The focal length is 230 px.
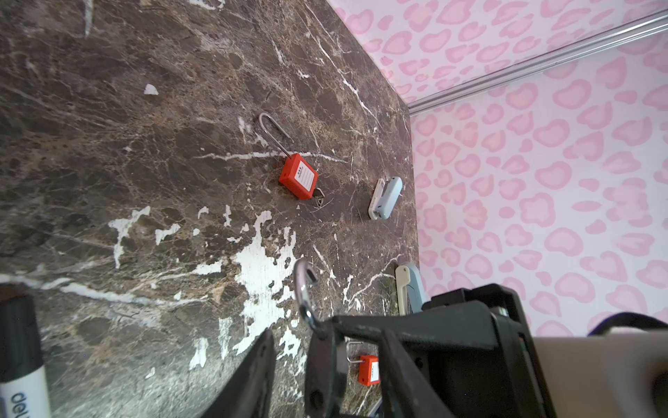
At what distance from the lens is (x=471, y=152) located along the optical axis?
2.483 feet

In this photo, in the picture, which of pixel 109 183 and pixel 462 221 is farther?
pixel 462 221

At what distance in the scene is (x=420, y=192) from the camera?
84.2 cm

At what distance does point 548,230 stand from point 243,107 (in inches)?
32.08

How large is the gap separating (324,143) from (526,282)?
0.700 metres

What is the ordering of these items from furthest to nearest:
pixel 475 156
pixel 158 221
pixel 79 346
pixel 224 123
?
1. pixel 475 156
2. pixel 224 123
3. pixel 158 221
4. pixel 79 346

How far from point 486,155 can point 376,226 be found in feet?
1.601

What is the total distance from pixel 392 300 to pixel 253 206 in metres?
0.430

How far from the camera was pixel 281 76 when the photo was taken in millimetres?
318

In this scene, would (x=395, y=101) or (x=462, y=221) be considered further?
(x=462, y=221)

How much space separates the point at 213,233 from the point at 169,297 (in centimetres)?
6.0

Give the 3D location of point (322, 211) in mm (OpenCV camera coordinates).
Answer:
(-4, 5, 365)

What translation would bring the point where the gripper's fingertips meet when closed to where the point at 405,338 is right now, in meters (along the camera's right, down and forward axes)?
(0.038, 0.005, 0.013)

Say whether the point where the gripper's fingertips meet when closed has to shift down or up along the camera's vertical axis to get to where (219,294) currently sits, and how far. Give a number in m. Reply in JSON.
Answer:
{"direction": "down", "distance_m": 0.026}

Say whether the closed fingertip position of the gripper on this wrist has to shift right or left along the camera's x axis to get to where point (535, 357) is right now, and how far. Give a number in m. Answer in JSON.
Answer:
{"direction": "right", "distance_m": 0.105}

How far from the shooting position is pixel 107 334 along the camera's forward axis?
0.160 meters

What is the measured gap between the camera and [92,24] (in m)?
0.168

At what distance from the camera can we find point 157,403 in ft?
0.586

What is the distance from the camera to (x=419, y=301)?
551 mm

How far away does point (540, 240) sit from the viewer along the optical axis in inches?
25.48

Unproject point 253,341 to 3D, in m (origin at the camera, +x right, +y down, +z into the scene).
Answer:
(-0.075, 0.132, 0.249)

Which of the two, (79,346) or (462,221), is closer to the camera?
(79,346)

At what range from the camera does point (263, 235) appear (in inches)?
10.69

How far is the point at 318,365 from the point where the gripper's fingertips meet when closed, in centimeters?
1.3

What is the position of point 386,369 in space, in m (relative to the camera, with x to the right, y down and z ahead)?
(0.023, 0.056, 0.086)

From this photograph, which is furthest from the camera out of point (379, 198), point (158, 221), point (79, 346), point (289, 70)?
point (379, 198)

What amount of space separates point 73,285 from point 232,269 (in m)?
0.111
